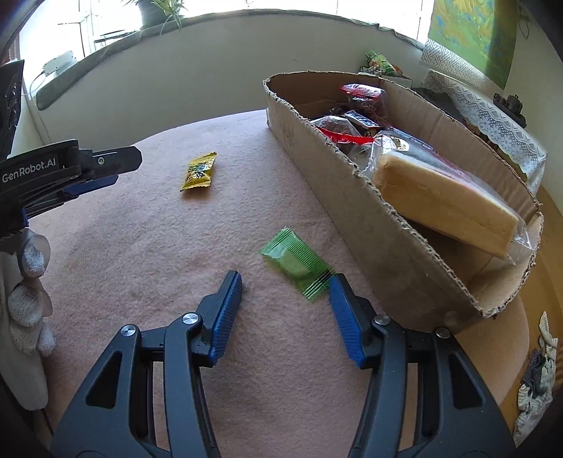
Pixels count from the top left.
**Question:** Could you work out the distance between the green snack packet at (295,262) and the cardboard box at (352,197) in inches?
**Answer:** 2.1

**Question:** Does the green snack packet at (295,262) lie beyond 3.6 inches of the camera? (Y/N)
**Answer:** Y

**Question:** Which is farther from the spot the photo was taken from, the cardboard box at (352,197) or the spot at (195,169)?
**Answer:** spot at (195,169)

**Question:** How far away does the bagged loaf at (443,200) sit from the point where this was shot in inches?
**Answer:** 3.5

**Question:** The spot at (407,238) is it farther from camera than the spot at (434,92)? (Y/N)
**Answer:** N

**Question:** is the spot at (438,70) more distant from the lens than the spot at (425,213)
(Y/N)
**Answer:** Y

